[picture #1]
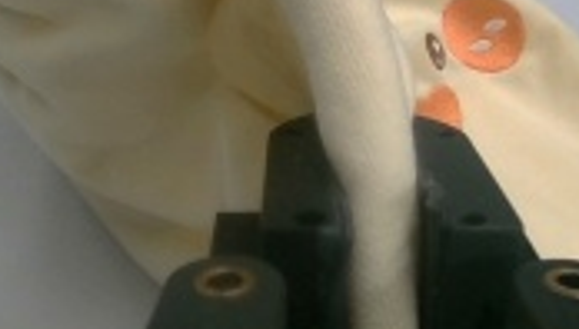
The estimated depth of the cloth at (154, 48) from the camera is 4.9 inches.
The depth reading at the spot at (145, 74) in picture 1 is 5.1 inches.
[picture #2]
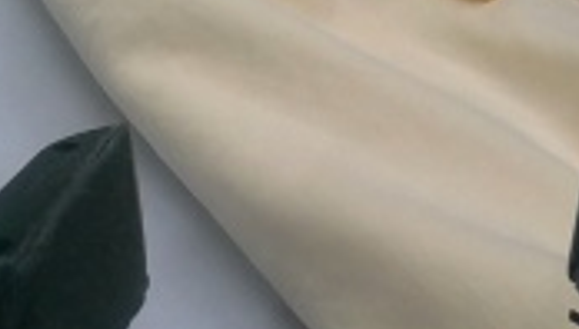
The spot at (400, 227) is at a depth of 6.3 inches.
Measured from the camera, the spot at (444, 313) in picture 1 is 3.4 inches away.
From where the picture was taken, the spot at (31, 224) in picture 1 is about 6.9 inches away.
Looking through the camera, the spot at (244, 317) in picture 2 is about 7.0 inches away.
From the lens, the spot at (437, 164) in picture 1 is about 4.0 inches away.
